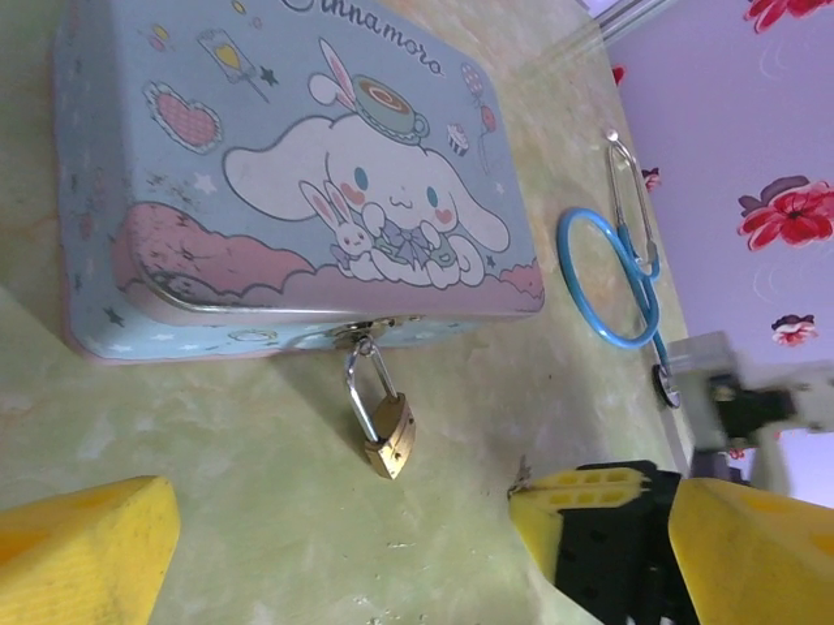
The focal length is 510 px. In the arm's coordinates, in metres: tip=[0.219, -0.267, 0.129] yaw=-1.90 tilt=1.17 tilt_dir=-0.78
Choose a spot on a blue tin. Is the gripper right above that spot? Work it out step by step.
Blue tin: at (300, 169)
Going straight down, the gripper lands at: (173, 507)
Error right in the image ≈ -0.014 m, ignoring height (the point only appears right of the landing spot because of the viewpoint)
Error up in the image ≈ 0.088 m
Image right, in the arm's axes = (cos(yaw), sin(yaw)) = (cos(-1.90), sin(-1.90)) = (-0.323, -0.946)
Image up, in the arm's axes = (-sin(yaw), cos(yaw)) = (0.946, -0.323)
Move = error right · image right + error up · image up = -0.014 · (-0.323, -0.946) + 0.088 · (0.946, -0.323) = (0.088, -0.015) m
New position = tip + move = (0.219, -0.267) + (0.088, -0.015) = (0.307, -0.282) m
Length of the move = √(0.088² + (-0.015)²) = 0.089 m
Lined up (within 0.02 m)? 0.089 ≥ 0.02, so no
